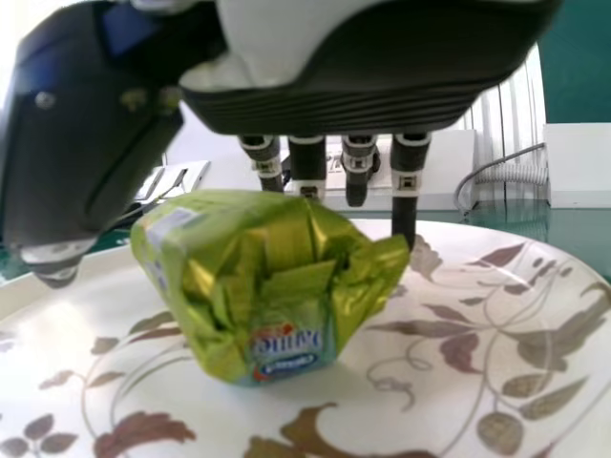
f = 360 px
Of the spot at pixel [190, 181] and the spot at pixel [501, 114], which is a longer way from the camera?
(A) the spot at pixel [501, 114]
(B) the spot at pixel [190, 181]
B
Of the spot at pixel [227, 151] and the spot at pixel [592, 89], which is a longer way from the camera?
(A) the spot at pixel [227, 151]
(B) the spot at pixel [592, 89]
A
Find the distance between the spot at pixel [592, 89] and the spot at pixel [508, 102].
(A) 11.7 centimetres
(B) 19.0 centimetres
A
Estimate the camera's range to the spot at pixel [569, 136].
(A) 7.9 centimetres
(B) 22.0 centimetres
(C) 36.7 centimetres
(D) 13.2 centimetres
C
Can you tell how far the spot at pixel [508, 102] is from the camera?
(A) 10.1 centimetres
(B) 86.5 centimetres
(C) 20.6 centimetres
(D) 42.2 centimetres
D
how far apart the spot at pixel [190, 181] and the spot at pixel [501, 114]
(A) 29.4 centimetres
(B) 51.5 centimetres
B
